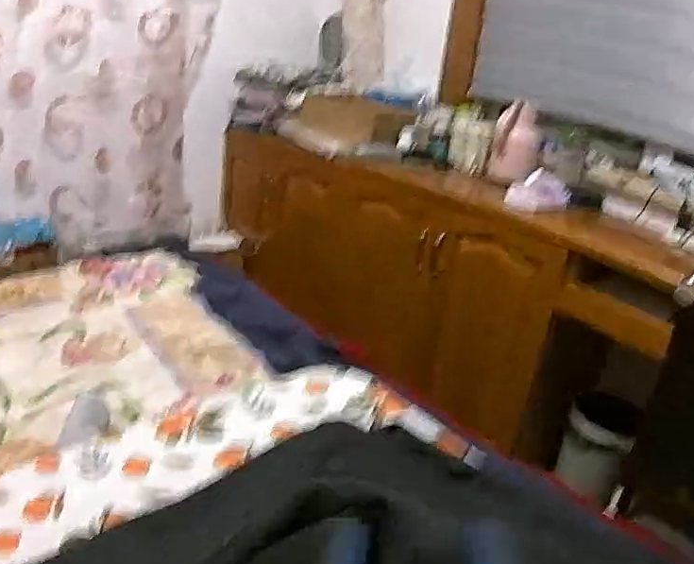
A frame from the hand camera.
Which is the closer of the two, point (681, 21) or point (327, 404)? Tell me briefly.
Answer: Point (327, 404), I think.
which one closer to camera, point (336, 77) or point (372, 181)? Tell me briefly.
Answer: Point (372, 181) is in front.
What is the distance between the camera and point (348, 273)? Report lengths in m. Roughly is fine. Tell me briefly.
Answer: It's roughly 1.8 metres from the lens.
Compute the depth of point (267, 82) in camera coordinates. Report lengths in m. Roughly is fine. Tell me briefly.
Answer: Close to 1.9 metres.
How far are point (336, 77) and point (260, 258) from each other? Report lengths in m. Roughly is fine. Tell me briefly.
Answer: Roughly 0.7 metres in a straight line.
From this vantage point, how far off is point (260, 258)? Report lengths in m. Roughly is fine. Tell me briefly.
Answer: I'd say 2.1 metres.
